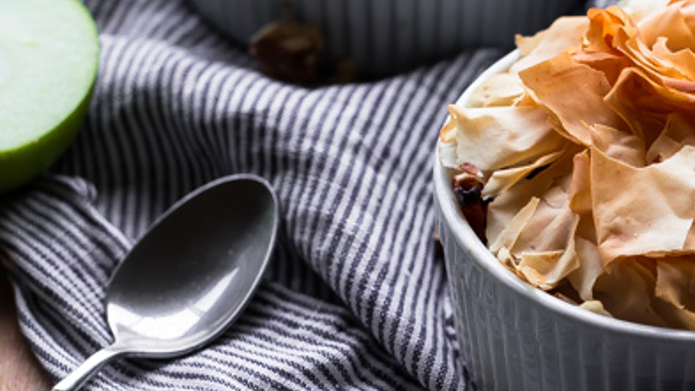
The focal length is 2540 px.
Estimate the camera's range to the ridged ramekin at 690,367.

Roughly 447 millimetres.

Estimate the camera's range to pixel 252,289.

Roughly 507 millimetres.

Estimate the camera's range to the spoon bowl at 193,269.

Roughly 514 millimetres.

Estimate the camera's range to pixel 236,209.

Roughly 520 millimetres.

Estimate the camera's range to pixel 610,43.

Roughly 468 millimetres.

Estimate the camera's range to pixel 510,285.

Roughly 453 millimetres.

